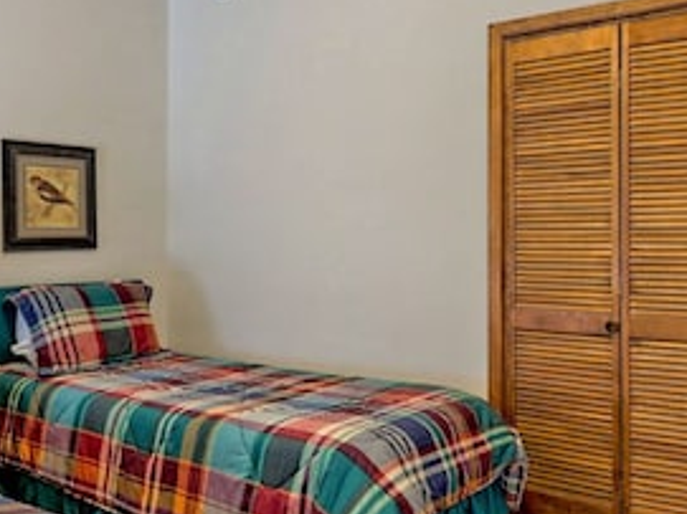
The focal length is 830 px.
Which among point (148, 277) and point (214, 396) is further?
point (148, 277)

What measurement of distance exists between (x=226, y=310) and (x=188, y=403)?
5.02 ft

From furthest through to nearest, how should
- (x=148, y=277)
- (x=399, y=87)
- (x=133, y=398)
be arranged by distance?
(x=148, y=277)
(x=399, y=87)
(x=133, y=398)

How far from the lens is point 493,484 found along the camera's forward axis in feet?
10.3

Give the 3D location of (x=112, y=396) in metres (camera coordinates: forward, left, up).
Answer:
(3.13, 0.88, -0.53)

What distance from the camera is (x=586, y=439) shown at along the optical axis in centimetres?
336

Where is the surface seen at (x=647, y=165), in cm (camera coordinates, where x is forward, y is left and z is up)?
(319, -114, 35)

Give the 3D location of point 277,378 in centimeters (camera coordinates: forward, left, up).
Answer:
(353, 29, -52)

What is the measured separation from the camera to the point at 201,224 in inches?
181

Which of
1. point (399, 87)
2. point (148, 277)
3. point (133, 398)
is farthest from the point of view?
point (148, 277)

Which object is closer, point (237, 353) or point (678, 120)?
point (678, 120)

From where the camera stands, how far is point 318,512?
8.05ft

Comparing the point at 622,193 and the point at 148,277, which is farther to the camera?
the point at 148,277

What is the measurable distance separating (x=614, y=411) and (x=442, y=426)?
0.83 m

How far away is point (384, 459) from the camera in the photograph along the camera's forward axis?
2540mm

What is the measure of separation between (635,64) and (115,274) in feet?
9.22

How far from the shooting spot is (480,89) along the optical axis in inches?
141

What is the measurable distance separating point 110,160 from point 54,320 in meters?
1.10

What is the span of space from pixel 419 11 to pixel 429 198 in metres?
0.85

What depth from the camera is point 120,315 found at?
3.98 m

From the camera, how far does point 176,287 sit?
15.5 feet

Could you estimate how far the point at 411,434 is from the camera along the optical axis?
8.93 feet

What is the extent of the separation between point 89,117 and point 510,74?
86.6 inches
